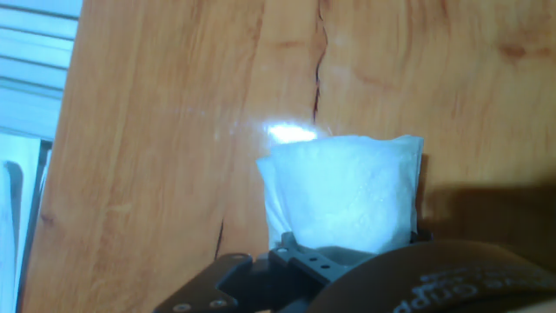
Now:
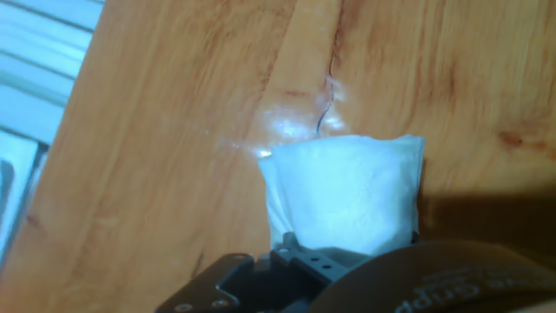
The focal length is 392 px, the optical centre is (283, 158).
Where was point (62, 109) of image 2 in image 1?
[59, 103]
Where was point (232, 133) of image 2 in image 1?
[232, 96]
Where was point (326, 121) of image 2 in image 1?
[323, 67]
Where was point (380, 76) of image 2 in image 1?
[371, 12]
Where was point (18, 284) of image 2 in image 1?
[43, 285]
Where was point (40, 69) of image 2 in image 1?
[31, 67]
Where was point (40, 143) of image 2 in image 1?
[43, 141]
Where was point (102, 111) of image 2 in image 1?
[98, 98]
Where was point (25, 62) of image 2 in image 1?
[15, 63]
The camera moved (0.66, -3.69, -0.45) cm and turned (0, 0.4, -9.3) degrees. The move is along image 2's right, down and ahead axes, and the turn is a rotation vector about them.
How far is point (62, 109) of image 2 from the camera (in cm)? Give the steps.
Same point in image 1: (59, 103)
Lens distortion: small
Corrected for the turn = (59, 103) rotated by (0, -0.4, 9.3) degrees = (67, 67)
Parallax in y = 67 - 109 = -42 px
Pixels from centre = 67 - 158 = -91 px
Depth = (focal length × move down - pixels from centre × move ahead) / parallax = (392 × (-3.69) - (-91) × (-0.45)) / (-42) = (-1446.48 - 40.95) / (-42) = -1487.43 / (-42) = 35.4 cm
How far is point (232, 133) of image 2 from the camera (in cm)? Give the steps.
Same point in image 1: (232, 96)
Lens distortion: small
Corrected for the turn = (232, 96) rotated by (0, -0.4, 9.3) degrees = (240, 88)
Parallax in y = 88 - 133 = -45 px
Pixels from centre = 88 - 158 = -70 px
Depth = (focal length × move down - pixels from centre × move ahead) / parallax = (392 × (-3.69) - (-70) × (-0.45)) / (-45) = (-1446.48 - 31.5) / (-45) = -1477.98 / (-45) = 32.8 cm
